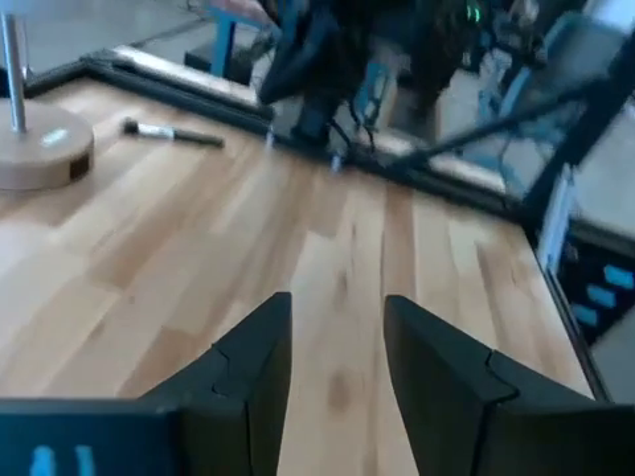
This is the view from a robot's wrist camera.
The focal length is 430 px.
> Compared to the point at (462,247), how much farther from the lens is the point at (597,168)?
3283 mm
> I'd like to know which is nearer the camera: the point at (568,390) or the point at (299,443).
the point at (568,390)
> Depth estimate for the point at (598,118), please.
577 mm
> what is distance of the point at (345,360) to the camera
369 mm
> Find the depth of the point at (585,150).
602 mm
